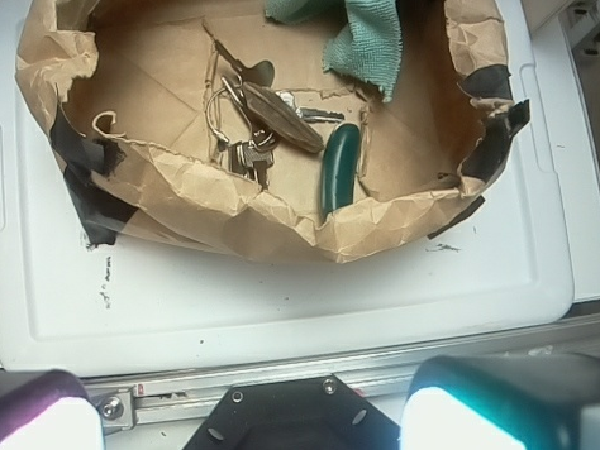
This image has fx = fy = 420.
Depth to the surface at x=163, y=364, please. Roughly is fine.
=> 29 cm
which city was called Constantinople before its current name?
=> Istanbul
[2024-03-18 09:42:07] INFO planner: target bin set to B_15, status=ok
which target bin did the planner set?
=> The planner set the target bin to B_15.
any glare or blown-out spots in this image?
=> Yes, there are overexposed bright patches in both bottom corners.
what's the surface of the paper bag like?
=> Creased and crumpled
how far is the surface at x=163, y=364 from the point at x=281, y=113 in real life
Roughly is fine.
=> 20 cm
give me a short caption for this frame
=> Keys and other items in a paper bag
